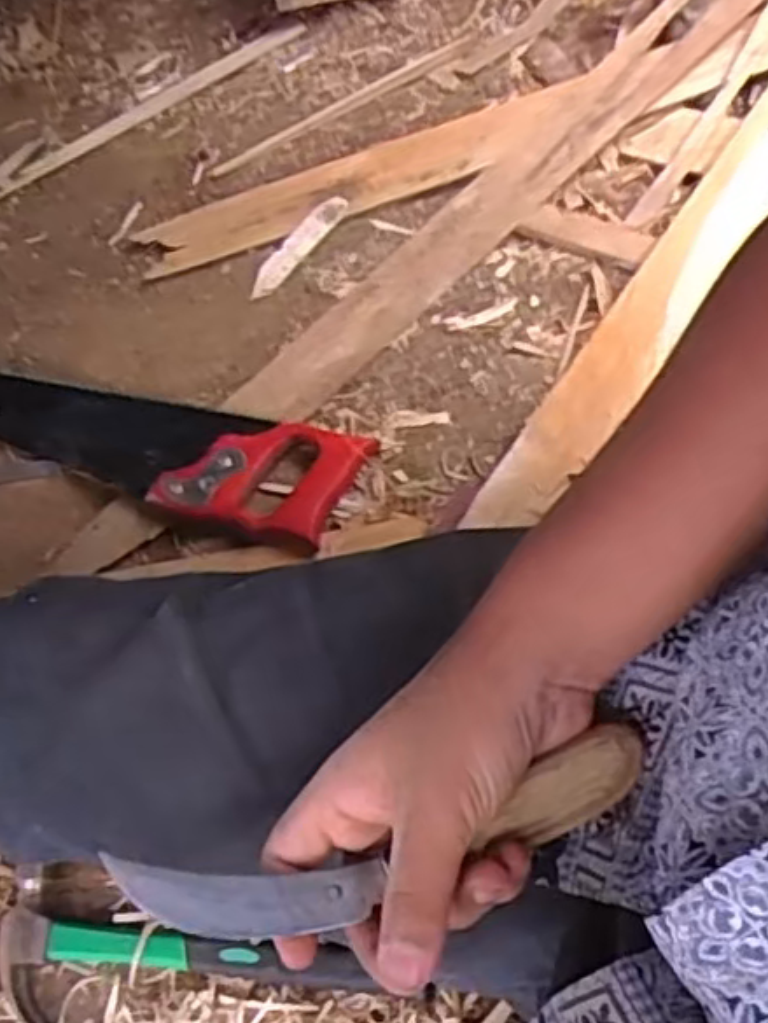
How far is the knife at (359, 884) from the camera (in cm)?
37.5
